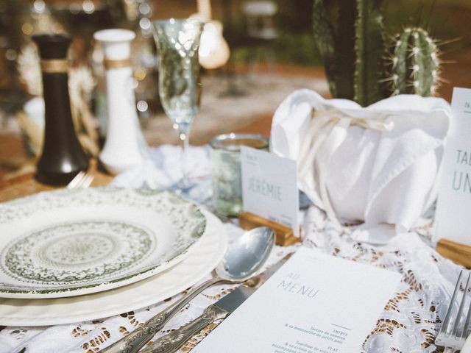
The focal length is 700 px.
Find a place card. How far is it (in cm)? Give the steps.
Location: (270, 187)
Edges: (249, 147), (296, 236)
Size in the image = √((296 − 249)² + (236 − 147)²) = 101 px
Real size ≈ 9.8 cm
Depth = focal length × real size / size in the image = 700 × 9.8 / 101 = 67.9 cm
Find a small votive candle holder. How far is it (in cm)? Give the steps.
Location: (230, 170)
Edges: (221, 214), (238, 134)
Size in the image = √((238 − 221)² + (214 − 134)²) = 82 px
Real size ≈ 8.5 cm
Depth = focal length × real size / size in the image = 700 × 8.5 / 82 = 72.6 cm
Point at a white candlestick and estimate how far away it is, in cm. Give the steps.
Location: (120, 104)
Edges: (115, 29), (124, 169)
Size in the image = √((124 − 115)² + (169 − 29)²) = 140 px
Real size ≈ 16.9 cm
Depth = focal length × real size / size in the image = 700 × 16.9 / 140 = 84.5 cm
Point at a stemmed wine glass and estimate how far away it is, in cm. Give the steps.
Location: (179, 77)
Edges: (176, 20), (184, 190)
Size in the image = √((184 − 176)² + (190 − 20)²) = 170 px
Real size ≈ 18.5 cm
Depth = focal length × real size / size in the image = 700 × 18.5 / 170 = 76.2 cm
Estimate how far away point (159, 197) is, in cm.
70.7
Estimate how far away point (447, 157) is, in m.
0.65
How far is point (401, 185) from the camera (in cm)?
66.5
